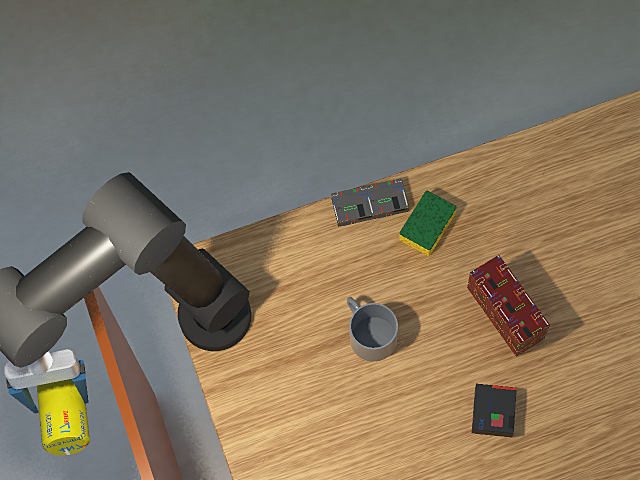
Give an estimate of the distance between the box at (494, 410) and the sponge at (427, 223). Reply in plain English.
roughly 38 cm

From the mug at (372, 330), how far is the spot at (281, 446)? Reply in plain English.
Somewhere around 27 cm.

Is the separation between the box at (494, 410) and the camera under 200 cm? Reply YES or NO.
NO

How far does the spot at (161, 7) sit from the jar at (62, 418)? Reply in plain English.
The distance is about 184 cm.

